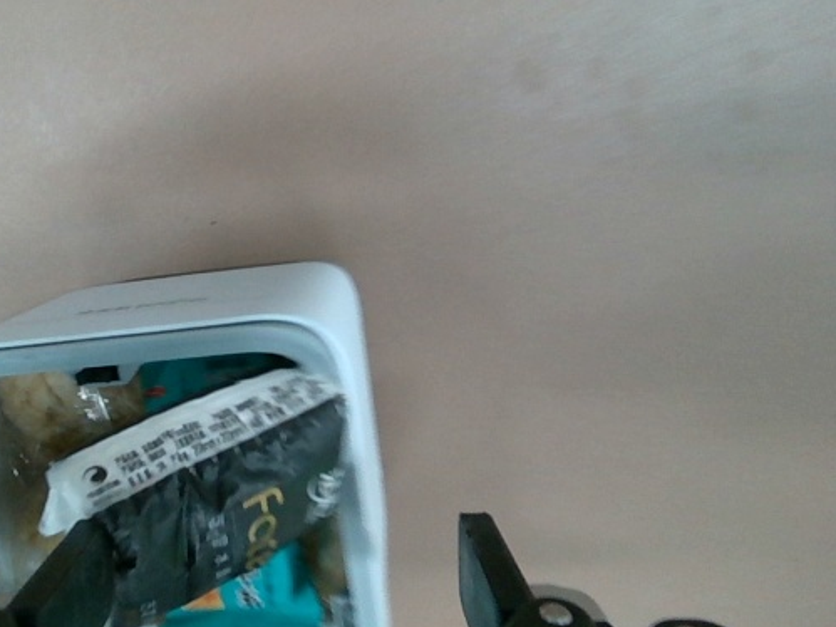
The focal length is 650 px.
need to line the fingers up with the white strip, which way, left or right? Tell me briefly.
Looks like left.
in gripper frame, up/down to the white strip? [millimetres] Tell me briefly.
Go 26 mm up.
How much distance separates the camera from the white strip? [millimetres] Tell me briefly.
About 162 mm.
